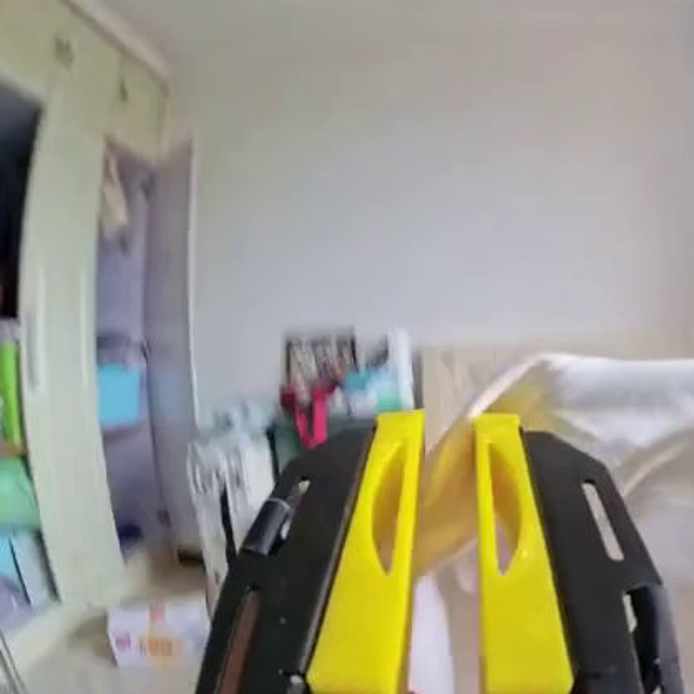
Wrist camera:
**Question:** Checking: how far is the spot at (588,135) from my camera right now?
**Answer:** I'd estimate 1.99 meters.

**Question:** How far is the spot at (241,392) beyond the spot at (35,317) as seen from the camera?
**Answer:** Looks like 0.63 meters.

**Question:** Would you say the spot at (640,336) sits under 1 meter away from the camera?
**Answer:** No

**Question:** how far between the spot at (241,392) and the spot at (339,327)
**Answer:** About 0.60 meters, straight-line.

